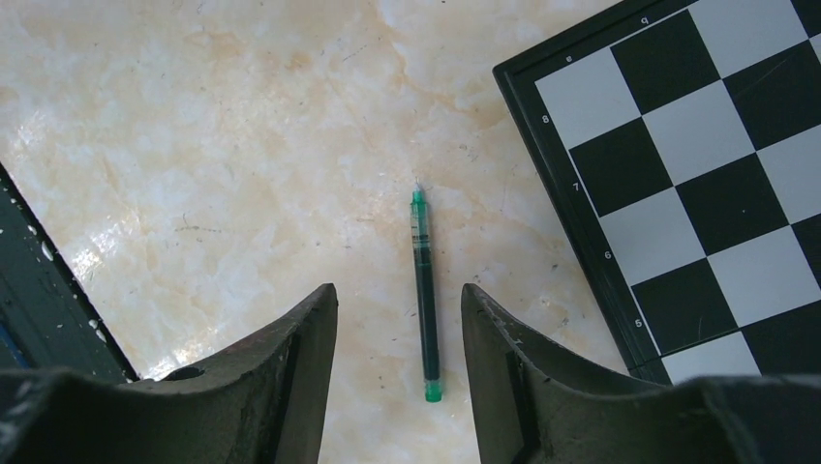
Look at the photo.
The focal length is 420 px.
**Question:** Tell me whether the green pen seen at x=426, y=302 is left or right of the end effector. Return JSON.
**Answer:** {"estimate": "right"}

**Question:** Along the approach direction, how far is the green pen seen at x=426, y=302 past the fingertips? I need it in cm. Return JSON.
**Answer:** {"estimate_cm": 3.9}

